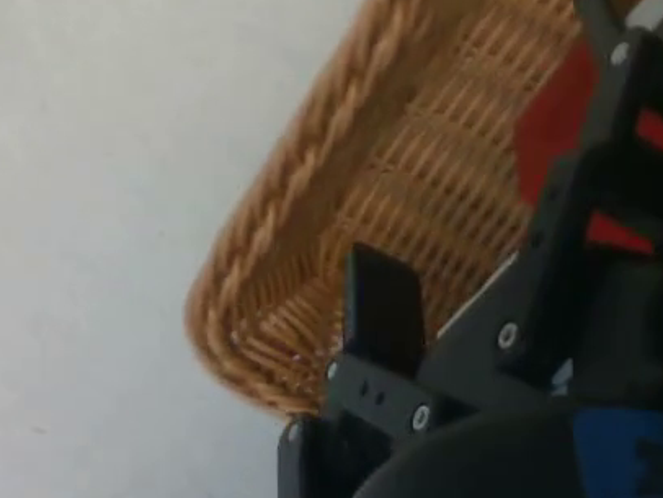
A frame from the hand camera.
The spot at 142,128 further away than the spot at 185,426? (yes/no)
no
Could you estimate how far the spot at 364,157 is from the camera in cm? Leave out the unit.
33.9
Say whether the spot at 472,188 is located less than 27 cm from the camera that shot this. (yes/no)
no
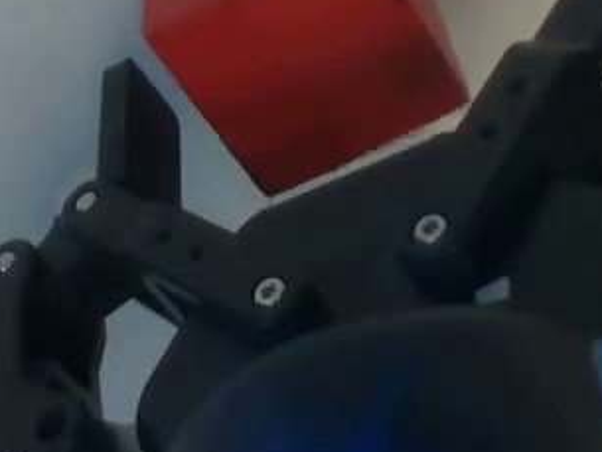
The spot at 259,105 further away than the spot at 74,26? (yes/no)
no
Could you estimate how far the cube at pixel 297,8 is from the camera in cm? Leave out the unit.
22.8
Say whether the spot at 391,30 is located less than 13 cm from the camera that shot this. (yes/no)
no
